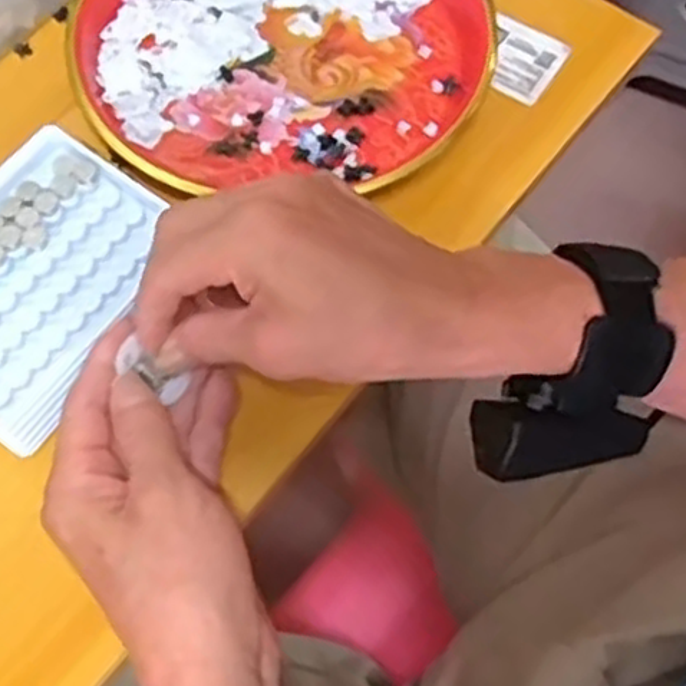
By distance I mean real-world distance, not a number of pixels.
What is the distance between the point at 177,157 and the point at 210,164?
0.69 inches

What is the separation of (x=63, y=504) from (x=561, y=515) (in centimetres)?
26.6

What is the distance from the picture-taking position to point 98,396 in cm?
37.1

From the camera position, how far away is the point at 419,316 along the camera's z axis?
0.35m

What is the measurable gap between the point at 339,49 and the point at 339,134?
5.8cm

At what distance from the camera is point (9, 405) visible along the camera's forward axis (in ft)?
1.28

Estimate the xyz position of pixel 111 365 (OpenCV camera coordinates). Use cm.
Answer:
(-9.5, 0.9, 37.6)

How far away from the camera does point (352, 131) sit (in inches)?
19.22

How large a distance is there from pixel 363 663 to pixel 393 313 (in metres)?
0.26

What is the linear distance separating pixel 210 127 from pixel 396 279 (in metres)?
0.19

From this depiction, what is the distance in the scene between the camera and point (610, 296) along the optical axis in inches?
14.17

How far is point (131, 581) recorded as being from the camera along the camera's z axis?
32.7 cm

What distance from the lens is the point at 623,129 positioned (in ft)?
3.63

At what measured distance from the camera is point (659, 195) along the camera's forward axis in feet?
3.73

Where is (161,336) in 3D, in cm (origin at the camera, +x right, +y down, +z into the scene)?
(-7.5, -0.3, 37.9)

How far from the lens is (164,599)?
0.32 meters

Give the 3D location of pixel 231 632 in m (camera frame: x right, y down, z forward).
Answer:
(-0.040, 0.101, 0.330)
